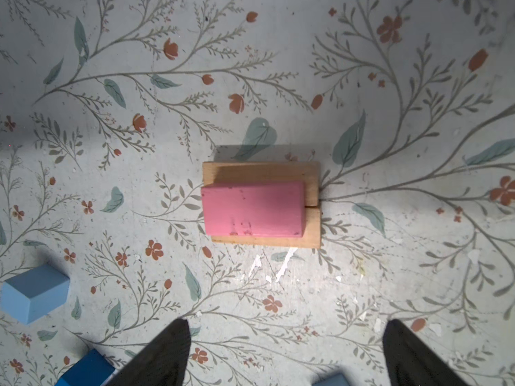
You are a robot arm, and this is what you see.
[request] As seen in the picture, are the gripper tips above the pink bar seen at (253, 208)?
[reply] No.
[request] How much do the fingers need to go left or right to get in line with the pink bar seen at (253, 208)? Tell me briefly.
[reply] That's 18 mm to the left.
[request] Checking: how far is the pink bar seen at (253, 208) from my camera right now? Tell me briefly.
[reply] It's roughly 132 mm from the lens.
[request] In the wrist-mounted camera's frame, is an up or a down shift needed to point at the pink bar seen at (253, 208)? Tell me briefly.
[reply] Up, toward the pink bar seen at (253, 208).
